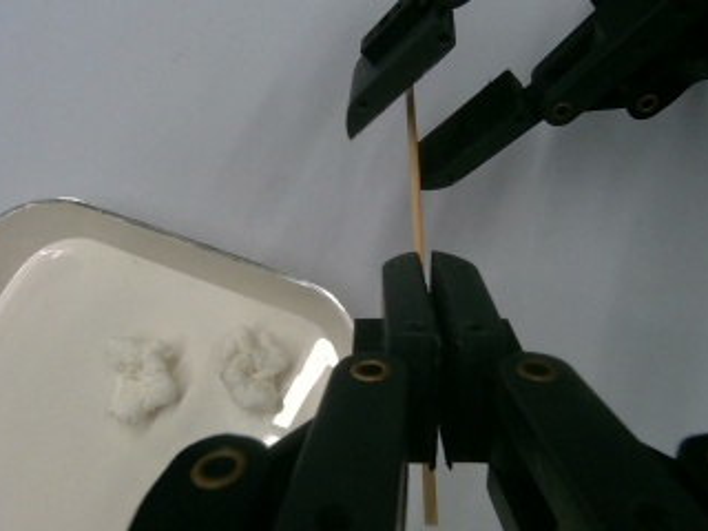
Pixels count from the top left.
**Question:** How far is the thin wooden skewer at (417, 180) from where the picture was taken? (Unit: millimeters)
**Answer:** Depth: 152 mm.

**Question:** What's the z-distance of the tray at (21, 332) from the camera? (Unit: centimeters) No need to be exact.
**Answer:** Around 18 cm.

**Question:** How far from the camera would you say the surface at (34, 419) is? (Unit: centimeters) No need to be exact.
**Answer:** Depth: 16 cm.

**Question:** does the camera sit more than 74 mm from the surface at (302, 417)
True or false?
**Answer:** True.

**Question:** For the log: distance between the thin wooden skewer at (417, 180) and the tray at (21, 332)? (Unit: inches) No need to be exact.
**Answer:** 6 in

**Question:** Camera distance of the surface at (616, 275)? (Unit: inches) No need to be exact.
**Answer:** It's 7 in away.

